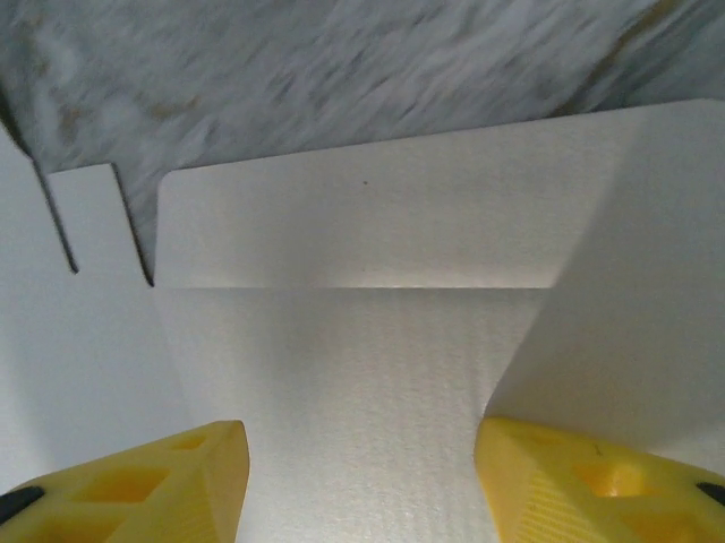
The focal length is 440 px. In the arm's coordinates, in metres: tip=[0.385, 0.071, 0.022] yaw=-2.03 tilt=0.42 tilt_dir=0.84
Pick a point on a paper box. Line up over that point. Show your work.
Paper box: at (343, 302)
Going straight down, the gripper lands at: (383, 415)
Offset right in the picture ~ -0.008 m
Offset up in the picture ~ 0.027 m
Picture right, in the arm's axes = (cos(yaw), sin(yaw)) = (cos(-2.03), sin(-2.03)) = (-0.443, -0.896)
Picture up, in the arm's axes = (-sin(yaw), cos(yaw)) = (0.896, -0.443)
Move = offset right * picture right + offset up * picture up = -0.008 * (-0.443, -0.896) + 0.027 * (0.896, -0.443) = (0.028, -0.005) m
Target = tip + move = (0.385, 0.071) + (0.028, -0.005) = (0.413, 0.066) m
Length of the move = sqrt(0.028**2 + (-0.005)**2) = 0.028 m
Lined up before moving (within 0.02 m)? 0.028 >= 0.02, so no
